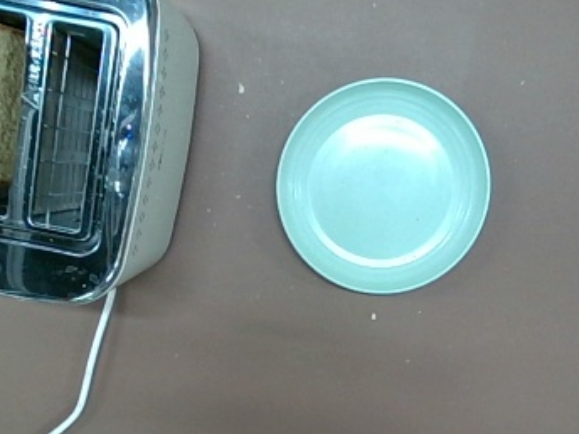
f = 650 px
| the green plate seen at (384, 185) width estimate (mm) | 200 |
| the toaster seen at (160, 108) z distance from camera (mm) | 477 |
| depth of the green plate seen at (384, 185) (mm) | 618 |
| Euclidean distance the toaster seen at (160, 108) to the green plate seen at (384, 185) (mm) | 232 |
